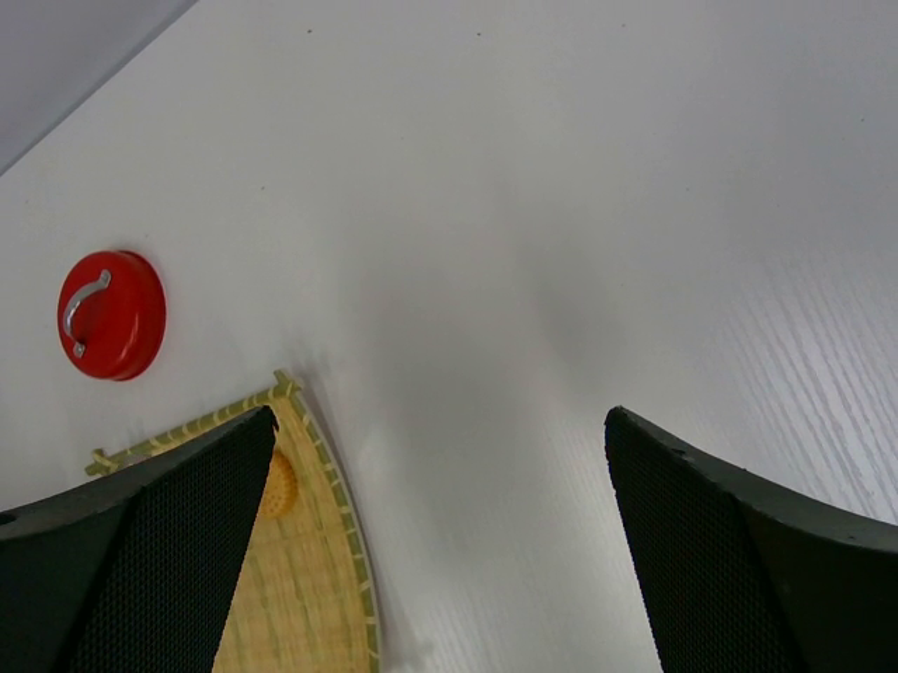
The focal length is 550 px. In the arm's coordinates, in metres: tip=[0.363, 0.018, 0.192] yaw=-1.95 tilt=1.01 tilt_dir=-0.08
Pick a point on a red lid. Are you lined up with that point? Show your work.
Red lid: pixel (110, 314)
Spot straight below the gripper: (570, 396)
Gap right in the picture ≈ -0.357 m
Gap up in the picture ≈ 0.059 m
Picture right, in the arm's axes = (cos(yaw), sin(yaw)) = (cos(-1.95), sin(-1.95)) = (-0.370, -0.929)
Picture up, in the arm's axes = (-sin(yaw), cos(yaw)) = (0.929, -0.370)
Move = gap right × picture right + gap up × picture up = -0.357 × (-0.370, -0.929) + 0.059 × (0.929, -0.370) = (0.187, 0.310) m
Target = tip + move = (0.363, 0.018) + (0.187, 0.310) = (0.550, 0.328) m
Length of the move = √(0.187² + 0.310²) = 0.362 m
Lined up (within 0.02 m)? 0.362 ≥ 0.02, so no
